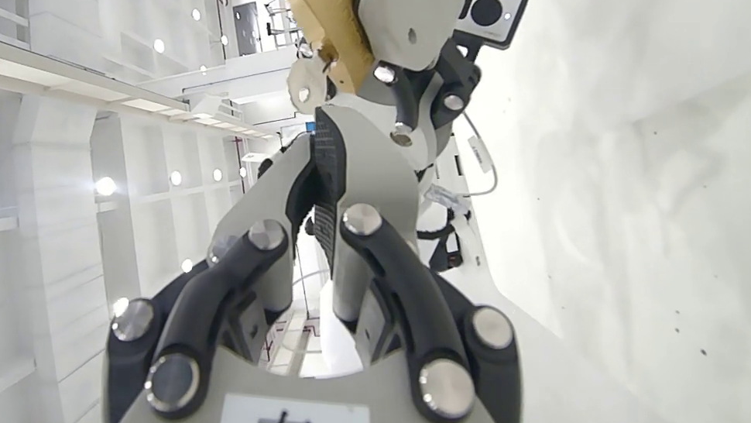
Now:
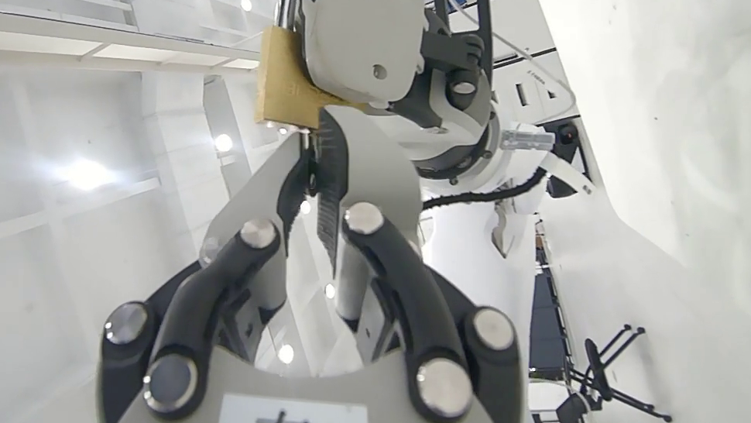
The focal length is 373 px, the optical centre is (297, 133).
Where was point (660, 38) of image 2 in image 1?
[548, 128]
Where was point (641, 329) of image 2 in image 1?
hidden
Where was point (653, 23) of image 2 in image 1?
[543, 115]
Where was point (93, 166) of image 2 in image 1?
out of view
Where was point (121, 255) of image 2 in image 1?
out of view
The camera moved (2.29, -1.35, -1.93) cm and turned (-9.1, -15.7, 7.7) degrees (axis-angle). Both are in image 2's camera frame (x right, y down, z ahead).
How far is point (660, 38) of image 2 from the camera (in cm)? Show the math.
Match in image 1: (548, 128)
Lens distortion: too large to triangulate
Depth ≈ 26.2 cm
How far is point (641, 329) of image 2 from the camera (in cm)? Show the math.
Match in image 1: hidden, so can't triangulate
Depth ≈ 287.5 cm
